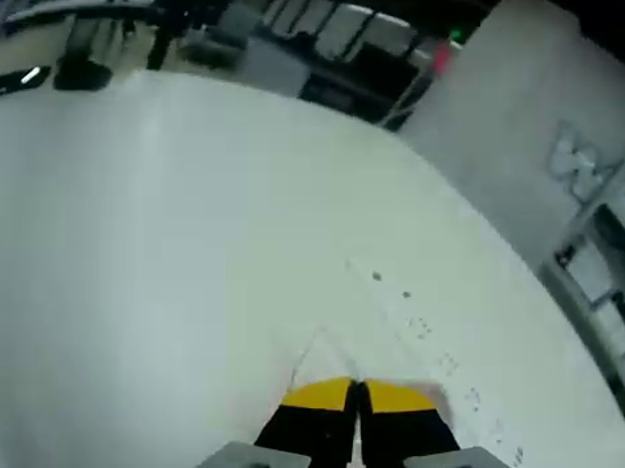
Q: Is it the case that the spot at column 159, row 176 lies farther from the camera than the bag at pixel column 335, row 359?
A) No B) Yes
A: B) Yes
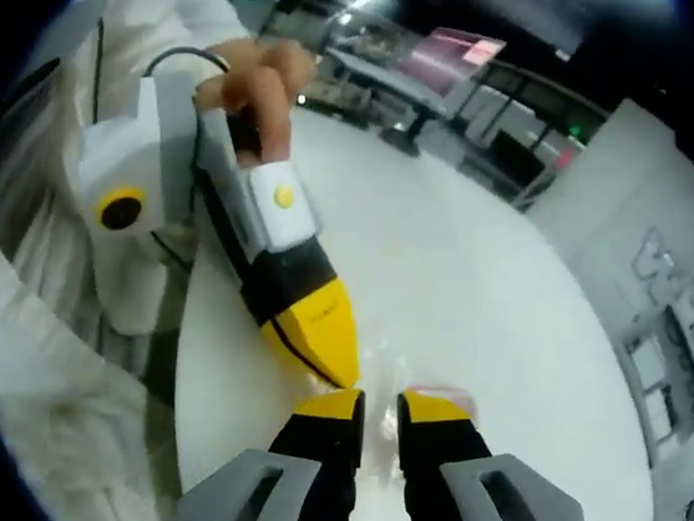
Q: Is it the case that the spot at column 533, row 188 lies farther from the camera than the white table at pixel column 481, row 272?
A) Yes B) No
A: A) Yes
